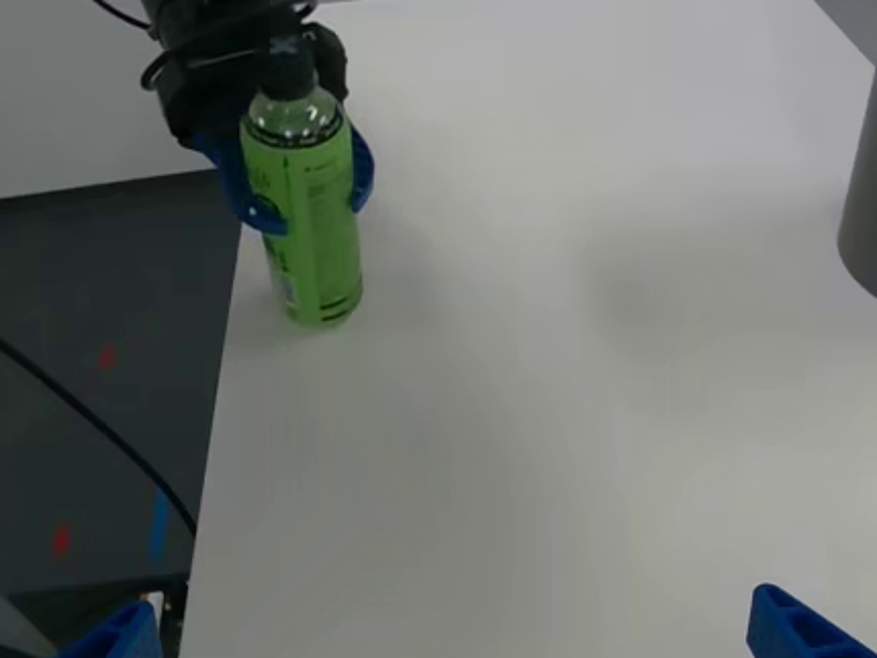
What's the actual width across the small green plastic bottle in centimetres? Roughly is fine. roughly 5 cm
